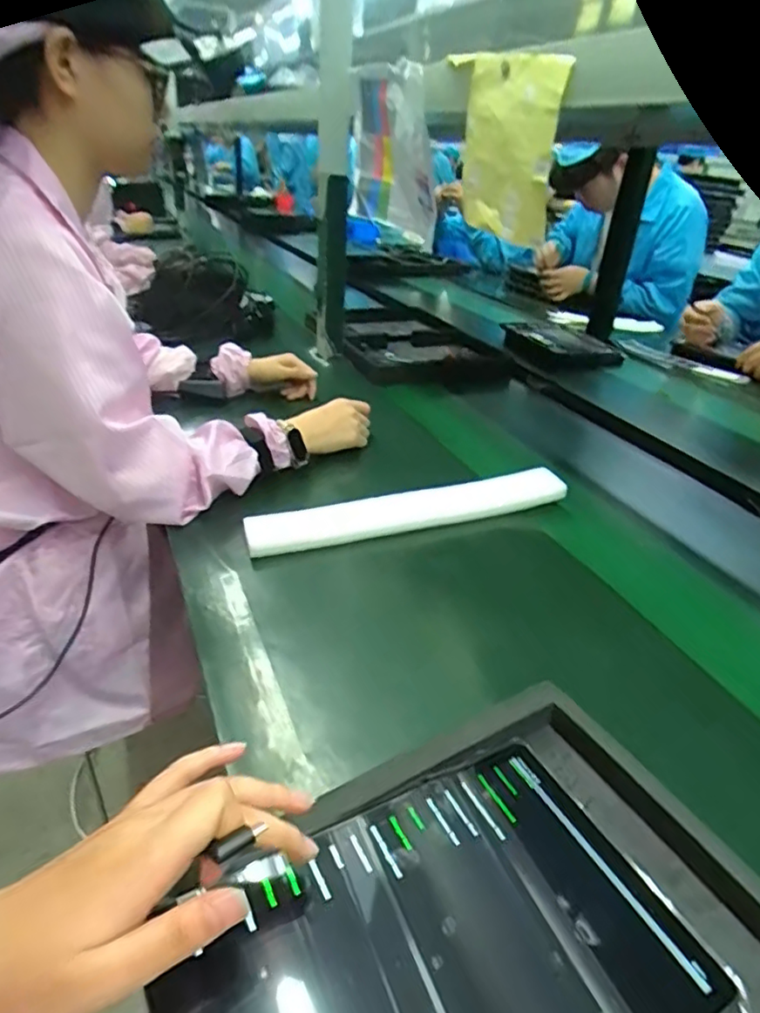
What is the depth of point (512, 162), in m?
0.63
